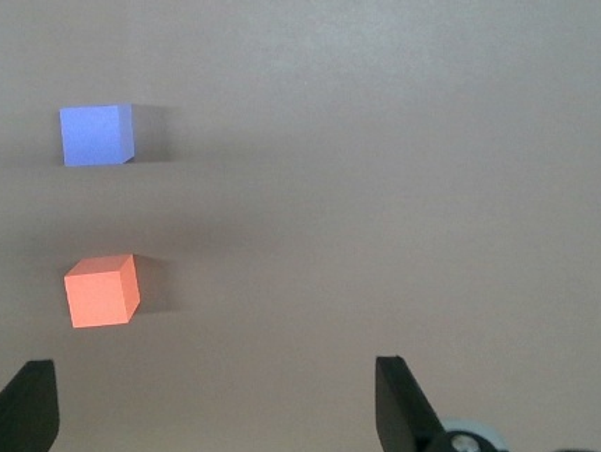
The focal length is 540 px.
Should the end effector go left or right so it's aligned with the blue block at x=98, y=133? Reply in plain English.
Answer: In this image, the blue block at x=98, y=133 sits on the gripper's left.
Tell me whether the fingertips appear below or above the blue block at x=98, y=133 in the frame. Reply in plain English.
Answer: In the frame, the fingertips are below the blue block at x=98, y=133.
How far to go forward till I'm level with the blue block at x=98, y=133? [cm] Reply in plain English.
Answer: The remaining forward travel before the fingers are even with the blue block at x=98, y=133 is 40.0 cm.
